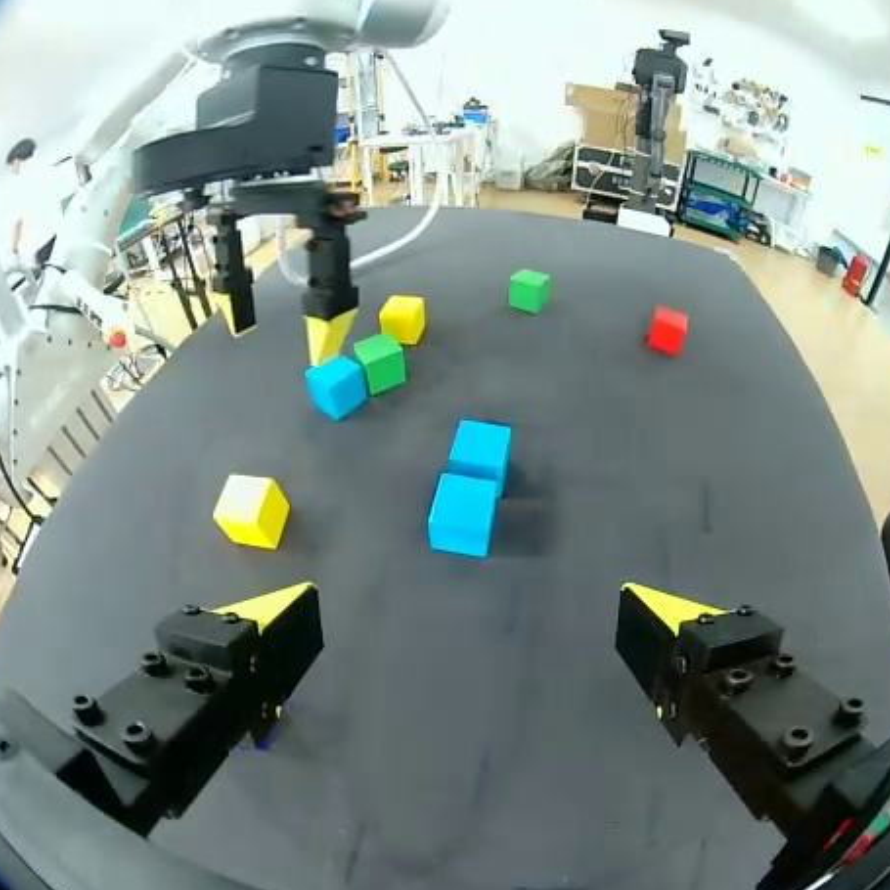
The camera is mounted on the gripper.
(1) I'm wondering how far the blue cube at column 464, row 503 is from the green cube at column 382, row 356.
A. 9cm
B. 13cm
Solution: B
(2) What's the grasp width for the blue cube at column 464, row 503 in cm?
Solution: 3cm
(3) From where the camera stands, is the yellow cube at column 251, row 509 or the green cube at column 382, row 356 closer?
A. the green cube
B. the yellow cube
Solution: B
